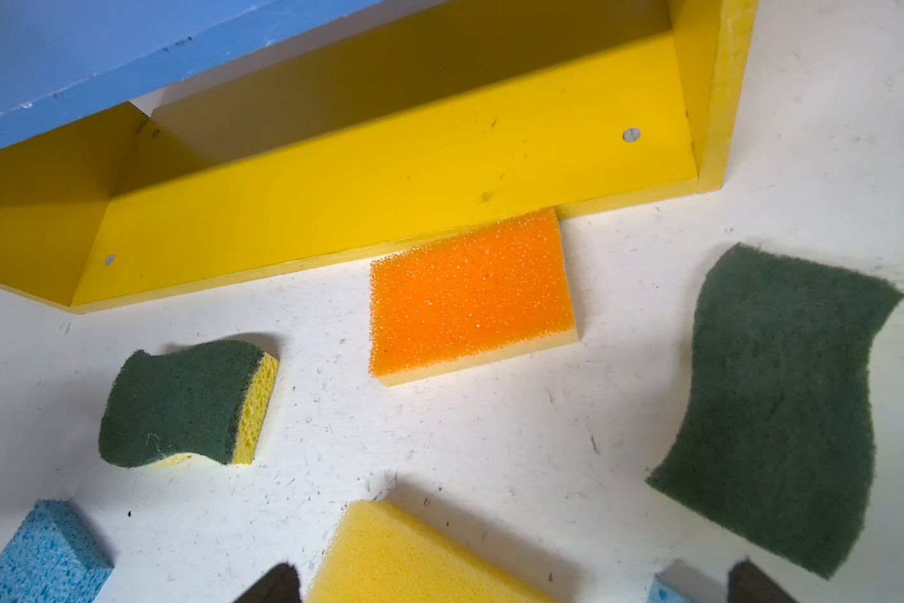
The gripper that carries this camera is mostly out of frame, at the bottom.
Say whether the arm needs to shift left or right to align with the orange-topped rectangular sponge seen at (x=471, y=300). Left
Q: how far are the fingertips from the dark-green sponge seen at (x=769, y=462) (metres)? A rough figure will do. Approximately 0.12 metres
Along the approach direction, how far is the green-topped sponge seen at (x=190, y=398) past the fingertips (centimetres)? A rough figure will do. Approximately 16 centimetres
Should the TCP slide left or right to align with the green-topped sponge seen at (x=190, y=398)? Left
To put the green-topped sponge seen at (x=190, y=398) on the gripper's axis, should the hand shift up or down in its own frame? Down
